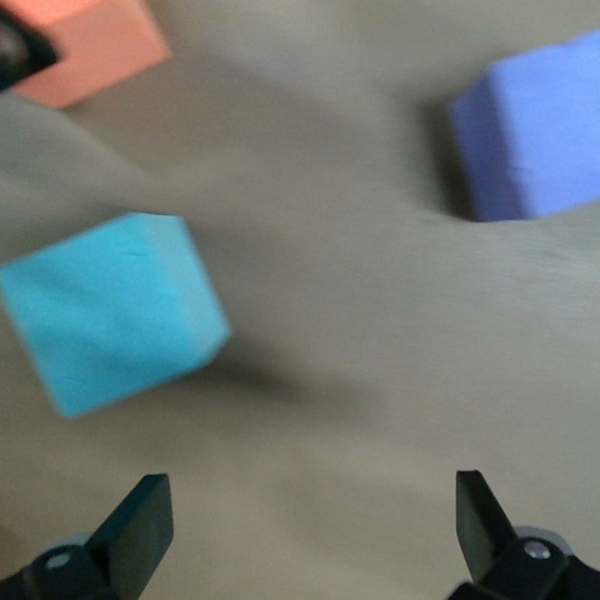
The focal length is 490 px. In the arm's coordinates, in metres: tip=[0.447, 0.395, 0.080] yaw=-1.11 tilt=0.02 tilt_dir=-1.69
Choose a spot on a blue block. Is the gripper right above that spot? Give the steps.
Blue block: pixel (114, 309)
Going straight down, the gripper lands at: (320, 397)
Offset right in the image ≈ -0.074 m
Offset up in the image ≈ 0.055 m
Image right, in the arm's axes = (cos(yaw), sin(yaw)) = (cos(-1.11), sin(-1.11)) = (0.445, -0.896)
Image up, in the arm's axes = (-sin(yaw), cos(yaw)) = (0.896, 0.445)
Move = offset right · image right + offset up · image up = -0.074 · (0.445, -0.896) + 0.055 · (0.896, 0.445) = (0.016, 0.091) m
Goal = tip + move = (0.447, 0.395) + (0.016, 0.091) = (0.463, 0.486) m
Distance to move = √(0.016² + 0.091²) = 0.092 m
Lined up (within 0.02 m)? 0.092 ≥ 0.02, so no
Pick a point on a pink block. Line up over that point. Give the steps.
Pink block: pixel (106, 40)
Going straight down, the gripper lands at: (320, 397)
Offset right in the image ≈ -0.080 m
Offset up in the image ≈ 0.158 m
Image right, in the arm's axes = (cos(yaw), sin(yaw)) = (cos(-1.11), sin(-1.11)) = (0.445, -0.896)
Image up, in the arm's axes = (-sin(yaw), cos(yaw)) = (0.896, 0.445)
Move = offset right · image right + offset up · image up = -0.080 · (0.445, -0.896) + 0.158 · (0.896, 0.445) = (0.106, 0.142) m
Goal = tip + move = (0.447, 0.395) + (0.106, 0.142) = (0.553, 0.537) m
Distance to move = √(0.106² + 0.142²) = 0.177 m
Lined up to begin with (within 0.02 m)? 0.177 ≥ 0.02, so no
